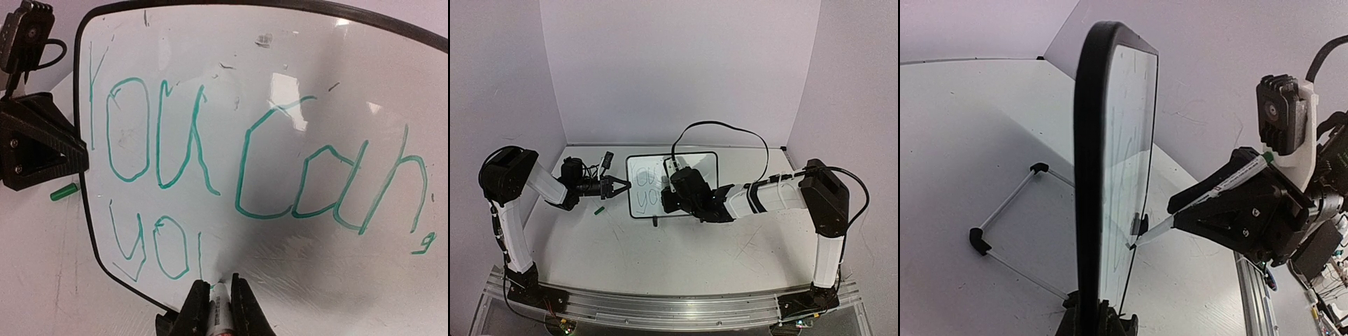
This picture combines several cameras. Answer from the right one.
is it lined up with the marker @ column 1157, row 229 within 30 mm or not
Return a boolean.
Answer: False
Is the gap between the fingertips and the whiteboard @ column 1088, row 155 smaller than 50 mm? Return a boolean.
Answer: False
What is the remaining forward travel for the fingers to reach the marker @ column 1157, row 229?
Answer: 102 mm
